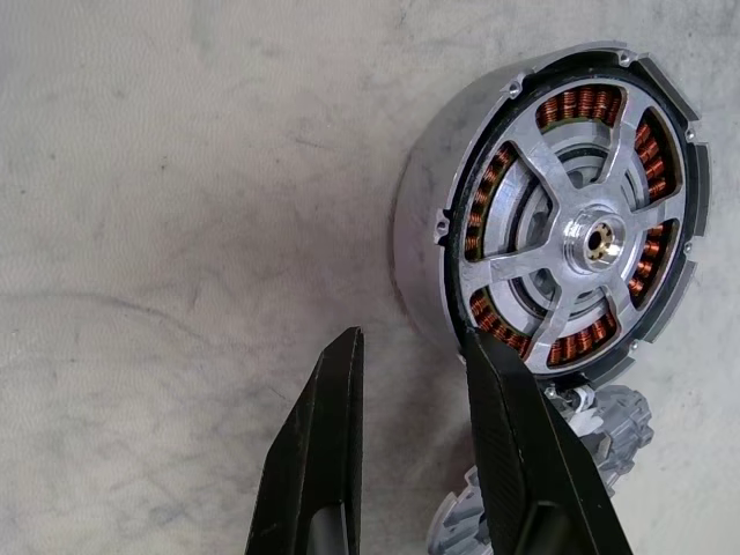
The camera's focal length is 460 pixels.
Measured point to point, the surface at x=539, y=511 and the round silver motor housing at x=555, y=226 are 0.068 m apart.
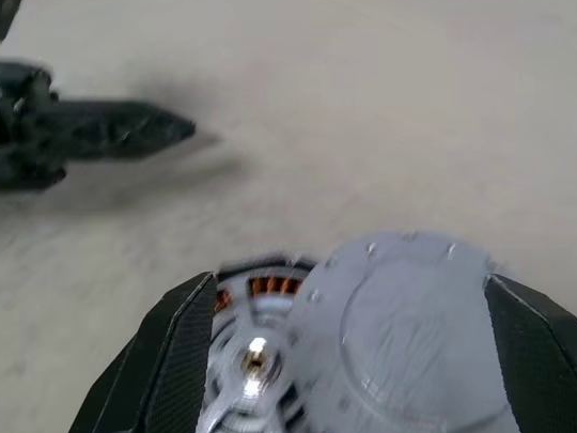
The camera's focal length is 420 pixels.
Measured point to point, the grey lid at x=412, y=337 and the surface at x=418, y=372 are 0.010 m apart.
